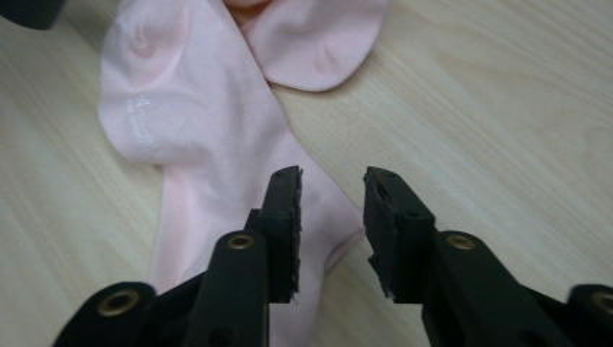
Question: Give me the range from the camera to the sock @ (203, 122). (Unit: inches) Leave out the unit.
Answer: 5

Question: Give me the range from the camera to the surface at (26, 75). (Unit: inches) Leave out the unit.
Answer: 6

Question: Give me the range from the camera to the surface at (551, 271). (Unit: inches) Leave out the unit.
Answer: 5

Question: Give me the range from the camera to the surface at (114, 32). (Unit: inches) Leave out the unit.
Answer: 6

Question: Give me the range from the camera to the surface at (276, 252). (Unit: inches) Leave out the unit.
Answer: 3

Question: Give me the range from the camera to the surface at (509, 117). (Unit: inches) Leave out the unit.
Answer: 6

